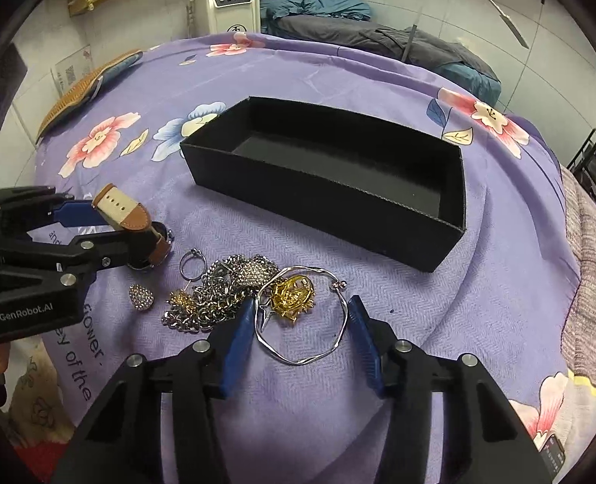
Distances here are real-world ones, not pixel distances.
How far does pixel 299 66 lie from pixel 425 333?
0.450m

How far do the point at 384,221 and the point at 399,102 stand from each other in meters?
0.248

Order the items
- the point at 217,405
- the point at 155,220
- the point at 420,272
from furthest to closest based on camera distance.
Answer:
the point at 155,220
the point at 420,272
the point at 217,405

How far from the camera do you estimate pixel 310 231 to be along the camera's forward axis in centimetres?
15.0

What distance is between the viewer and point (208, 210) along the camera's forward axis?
16.5 centimetres

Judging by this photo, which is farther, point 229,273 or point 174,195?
point 174,195

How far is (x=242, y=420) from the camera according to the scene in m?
0.088

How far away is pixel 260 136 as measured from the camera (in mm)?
216

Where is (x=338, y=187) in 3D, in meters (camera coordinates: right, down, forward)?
(0.020, -0.027, 0.114)

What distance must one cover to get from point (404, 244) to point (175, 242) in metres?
0.147

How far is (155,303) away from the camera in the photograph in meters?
0.125

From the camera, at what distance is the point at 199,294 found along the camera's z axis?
124 millimetres

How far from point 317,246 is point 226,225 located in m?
0.064

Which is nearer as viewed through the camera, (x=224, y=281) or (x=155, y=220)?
(x=224, y=281)

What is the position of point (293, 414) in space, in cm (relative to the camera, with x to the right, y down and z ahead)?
(-0.2, 8.1, 8.9)

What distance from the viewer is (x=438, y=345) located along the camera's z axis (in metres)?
0.100

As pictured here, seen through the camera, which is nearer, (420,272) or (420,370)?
(420,370)

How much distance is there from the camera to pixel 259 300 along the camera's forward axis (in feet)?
0.401

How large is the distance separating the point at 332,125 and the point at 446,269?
0.142 meters

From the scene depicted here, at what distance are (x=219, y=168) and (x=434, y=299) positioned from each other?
0.160m

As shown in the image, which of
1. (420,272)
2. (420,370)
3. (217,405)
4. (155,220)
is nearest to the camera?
(420,370)

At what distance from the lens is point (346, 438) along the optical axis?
79 mm

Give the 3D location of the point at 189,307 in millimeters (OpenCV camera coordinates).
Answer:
(-60, 36, 116)
